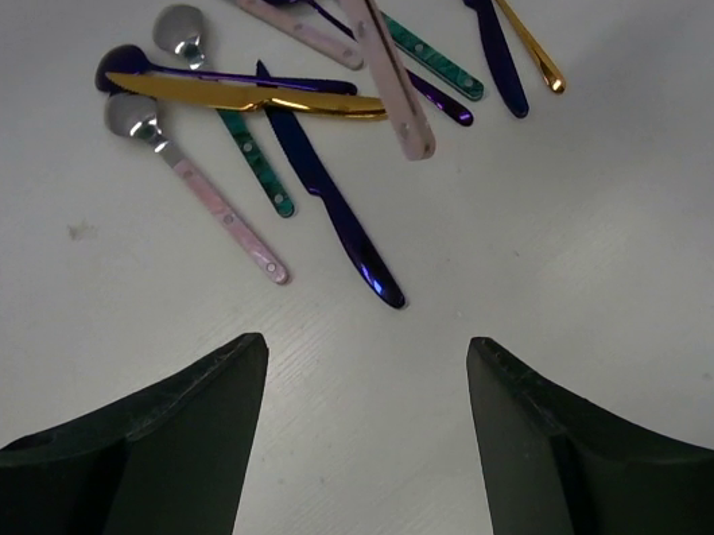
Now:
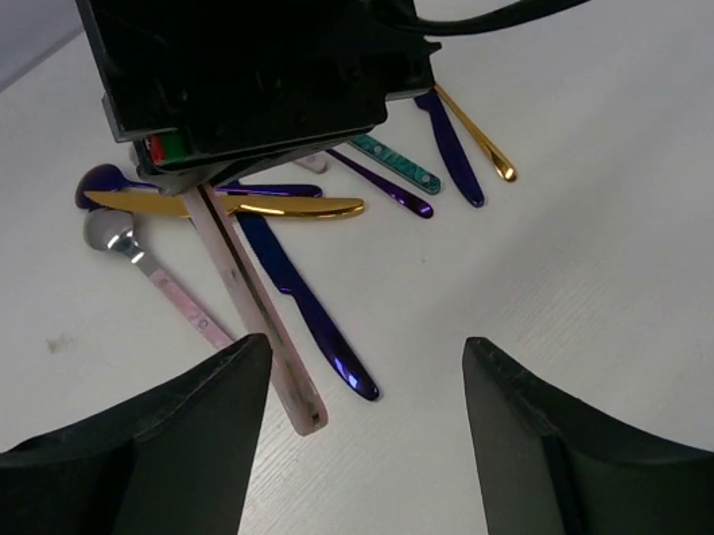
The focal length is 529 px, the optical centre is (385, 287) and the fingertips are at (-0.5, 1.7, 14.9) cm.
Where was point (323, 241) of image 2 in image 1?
[356, 143]
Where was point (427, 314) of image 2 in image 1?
[459, 226]
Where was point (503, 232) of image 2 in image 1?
[545, 147]
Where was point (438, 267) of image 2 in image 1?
[474, 178]
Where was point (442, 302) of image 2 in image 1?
[476, 215]
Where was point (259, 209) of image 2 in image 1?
[289, 104]
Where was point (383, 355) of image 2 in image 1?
[411, 263]
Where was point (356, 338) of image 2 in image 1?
[384, 244]
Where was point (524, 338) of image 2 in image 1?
[559, 257]
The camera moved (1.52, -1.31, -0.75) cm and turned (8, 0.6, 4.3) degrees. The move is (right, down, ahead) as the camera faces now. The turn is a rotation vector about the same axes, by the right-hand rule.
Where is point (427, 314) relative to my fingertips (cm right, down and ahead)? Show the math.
Same point in image 1: (459, 226)
Lens distortion: small
Corrected for the turn = (459, 226) rotated by (-8, -0.6, -4.3) degrees = (451, 295)
Disparity in x = 451 - 427 = 24 px
Pixels from centre = 451 - 385 = 66 px
Depth = (focal length * move right - pixels from centre * move ahead) / disparity = (529 * 1.52 - 66 * (-0.75)) / 24 = (804.08 - (-49.5)) / 24 = 853.58 / 24 = 35.6 cm
Right of the camera = (x - centre x) * depth / focal length = (427 - 385) * 35.6 / 529 = 2.8 cm
Down from the camera = (y - centre y) * depth / focal length = (314 - 287) * 35.6 / 529 = 1.8 cm
From the fingertips = (right, down, depth) - fingertips = (2.8, 1.8, 35.6) - (-0.5, 1.7, 14.9) = (3.3, 0.1, 20.7) cm
Is that point where the fingertips would close? no
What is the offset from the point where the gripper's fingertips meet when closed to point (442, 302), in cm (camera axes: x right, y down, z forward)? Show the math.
Same point in image 1: (476, 215)
Lens distortion: small
Corrected for the turn = (476, 215) rotated by (-8, -0.6, -4.3) degrees = (467, 283)
Disparity in x = 467 - 442 = 25 px
Pixels from centre = 467 - 385 = 82 px
Depth = (focal length * move right - pixels from centre * move ahead) / disparity = (529 * 1.52 - 82 * (-0.75)) / 25 = (804.08 - (-61.5)) / 25 = 865.58 / 25 = 34.6 cm
Right of the camera = (x - centre x) * depth / focal length = (442 - 385) * 34.6 / 529 = 3.7 cm
Down from the camera = (y - centre y) * depth / focal length = (302 - 287) * 34.6 / 529 = 1.0 cm
From the fingertips = (right, down, depth) - fingertips = (3.7, 1.0, 34.6) - (-0.5, 1.7, 14.9) = (4.2, -0.7, 19.7) cm
Is that point where the fingertips would close? no
